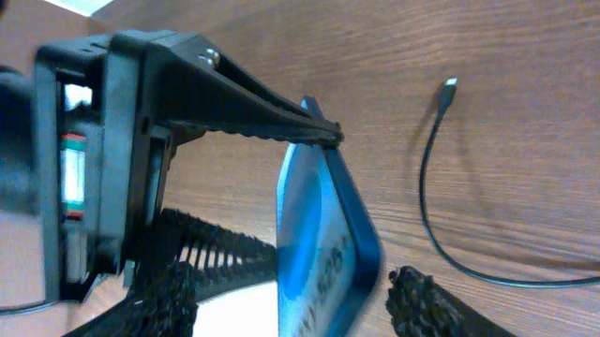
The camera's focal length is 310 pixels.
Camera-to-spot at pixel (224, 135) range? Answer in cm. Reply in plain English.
It's about 41.9 centimetres away.

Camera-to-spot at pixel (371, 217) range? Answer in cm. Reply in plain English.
It's about 28.7 centimetres away.

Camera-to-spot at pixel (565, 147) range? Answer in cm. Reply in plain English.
It's about 20.7 centimetres away.

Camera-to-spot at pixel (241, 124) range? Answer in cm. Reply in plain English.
It's about 10.0 centimetres away.

